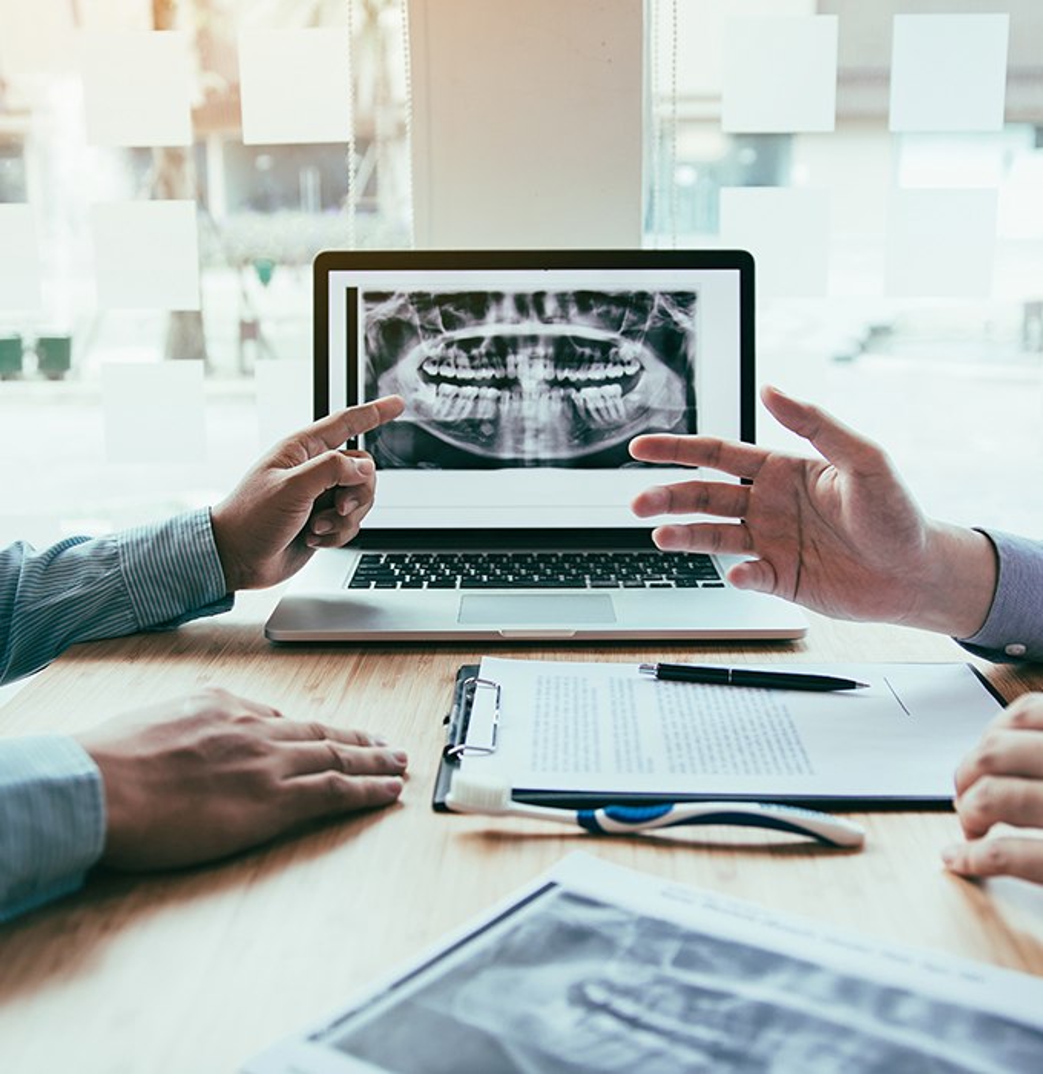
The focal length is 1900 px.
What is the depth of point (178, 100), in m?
1.604
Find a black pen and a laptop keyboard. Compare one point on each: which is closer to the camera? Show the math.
Black pen: at (749, 677), depth: about 116.1 cm
Laptop keyboard: at (534, 569), depth: about 138.5 cm
Compare the depths: 116.1 < 138.5
Answer: black pen
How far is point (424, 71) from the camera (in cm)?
157.9
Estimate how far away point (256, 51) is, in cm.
159.2
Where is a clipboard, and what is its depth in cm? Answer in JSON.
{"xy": [620, 797], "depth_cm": 102.2}
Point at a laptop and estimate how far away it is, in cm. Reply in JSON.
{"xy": [528, 444], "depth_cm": 146.0}
